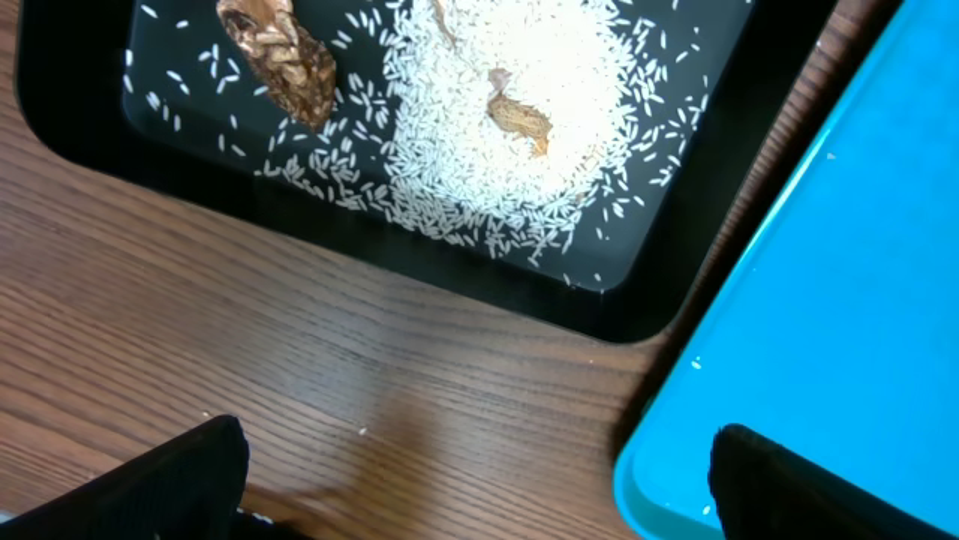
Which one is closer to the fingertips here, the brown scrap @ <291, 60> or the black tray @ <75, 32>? the brown scrap
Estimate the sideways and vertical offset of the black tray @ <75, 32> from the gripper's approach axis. 0.154 m left, then 0.073 m up
